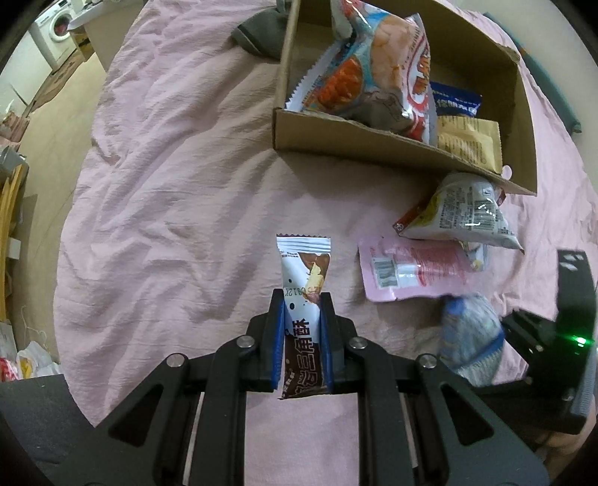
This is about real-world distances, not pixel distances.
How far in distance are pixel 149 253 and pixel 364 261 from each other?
6.83 inches

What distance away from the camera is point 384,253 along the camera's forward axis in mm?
184

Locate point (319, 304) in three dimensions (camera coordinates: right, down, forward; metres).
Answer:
(0.009, 0.029, 0.100)

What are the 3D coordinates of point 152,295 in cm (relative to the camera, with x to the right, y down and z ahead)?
(-11.5, 4.3, 15.0)

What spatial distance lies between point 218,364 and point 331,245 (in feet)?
0.43

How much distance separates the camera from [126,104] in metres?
0.17

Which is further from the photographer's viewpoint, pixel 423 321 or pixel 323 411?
pixel 423 321

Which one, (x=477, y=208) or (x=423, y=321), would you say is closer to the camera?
(x=477, y=208)

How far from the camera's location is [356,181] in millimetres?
195

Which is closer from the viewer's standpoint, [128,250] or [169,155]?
[128,250]

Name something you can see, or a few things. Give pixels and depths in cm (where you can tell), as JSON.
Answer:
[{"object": "tan packet", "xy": [467, 144], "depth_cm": 16.2}, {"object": "white puffed bag", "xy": [464, 213], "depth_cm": 14.6}, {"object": "open cardboard box", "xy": [373, 146], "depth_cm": 14.8}, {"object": "washing machine", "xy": [56, 29]}, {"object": "wrinkled pink bedsheet", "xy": [168, 168], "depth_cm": 16.7}, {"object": "flat pink pouch", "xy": [411, 269], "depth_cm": 16.7}]

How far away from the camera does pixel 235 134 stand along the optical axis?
0.616 feet

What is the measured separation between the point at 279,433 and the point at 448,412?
5.69 inches

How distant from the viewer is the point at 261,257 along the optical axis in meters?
0.17

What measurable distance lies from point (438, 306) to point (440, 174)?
0.12 metres

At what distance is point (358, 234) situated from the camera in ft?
0.61

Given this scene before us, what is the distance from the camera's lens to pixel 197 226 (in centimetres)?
16.5

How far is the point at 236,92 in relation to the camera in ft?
0.65
